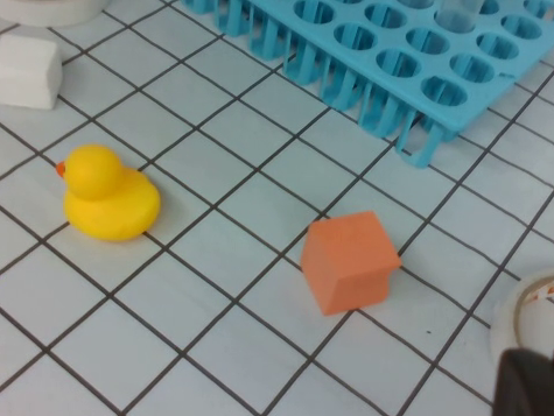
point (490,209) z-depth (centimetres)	43.1
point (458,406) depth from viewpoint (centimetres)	34.4
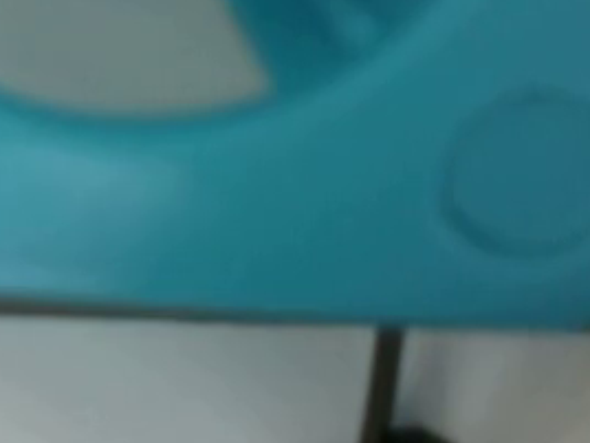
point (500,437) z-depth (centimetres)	14.1
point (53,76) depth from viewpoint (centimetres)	11.6
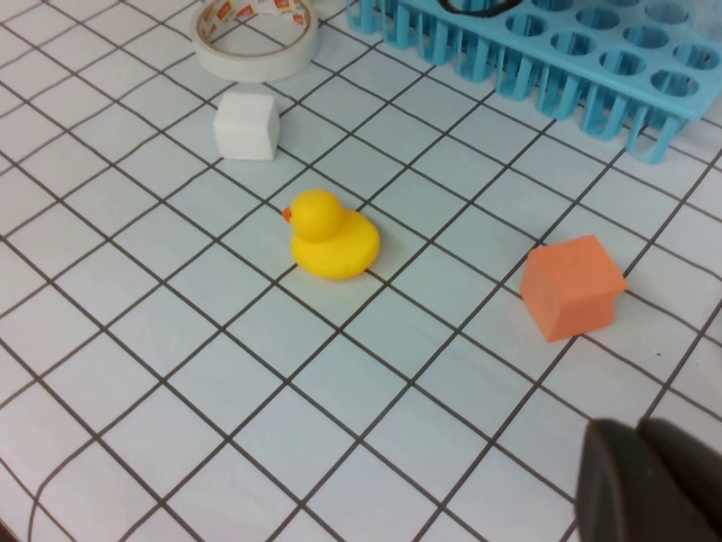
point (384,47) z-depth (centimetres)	50.7
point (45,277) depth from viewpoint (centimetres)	38.6
